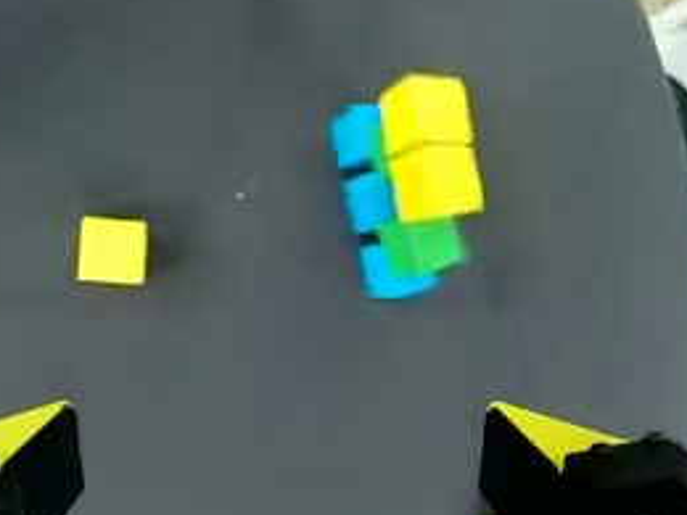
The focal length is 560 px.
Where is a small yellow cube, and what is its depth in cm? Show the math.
Position in the image: (434, 180)
Endpoints: (394, 187), (480, 175)
Apparent size = √((480 - 394)² + (187 - 175)²) = 87 px
Physical size ≈ 4.1 cm
Depth = focal length × physical size / apparent size = 560 × 4.1 / 87 = 26.4 cm
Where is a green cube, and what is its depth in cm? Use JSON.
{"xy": [418, 246], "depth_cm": 27.0}
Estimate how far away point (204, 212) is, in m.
0.30
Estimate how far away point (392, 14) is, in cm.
35.9
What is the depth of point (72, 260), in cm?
27.1
